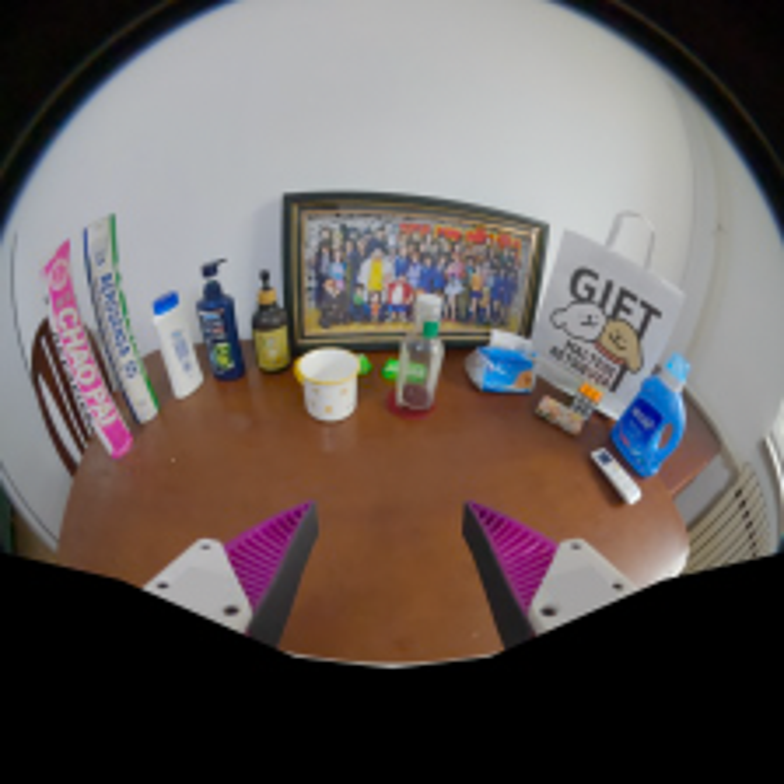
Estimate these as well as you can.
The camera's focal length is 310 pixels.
quick one: x, y, z of the cup from the camera in cm? axes x right, y down, z forward.
Answer: (-9.2, -1.0, 44.0)
